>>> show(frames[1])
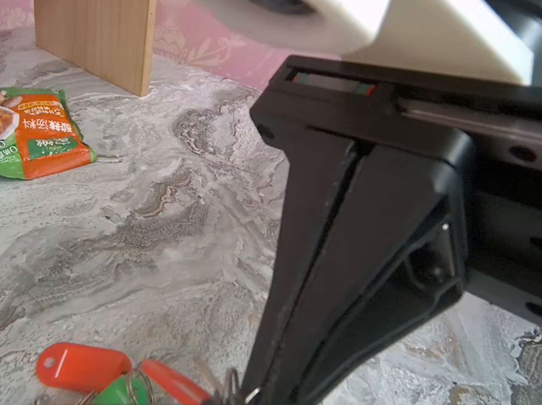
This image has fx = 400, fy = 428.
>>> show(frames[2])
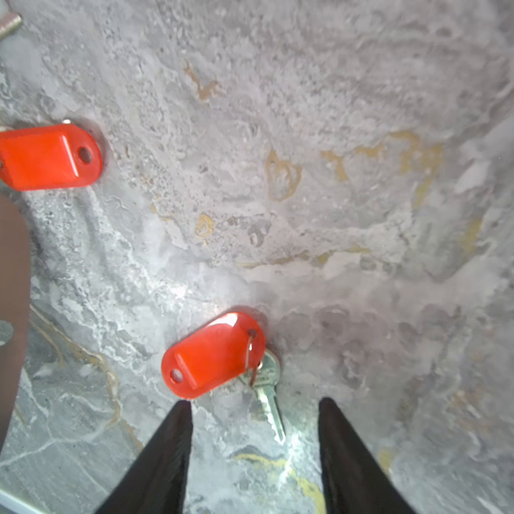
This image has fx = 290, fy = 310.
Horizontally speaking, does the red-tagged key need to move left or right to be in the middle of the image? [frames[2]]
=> Right.
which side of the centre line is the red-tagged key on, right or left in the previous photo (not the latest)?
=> Left.
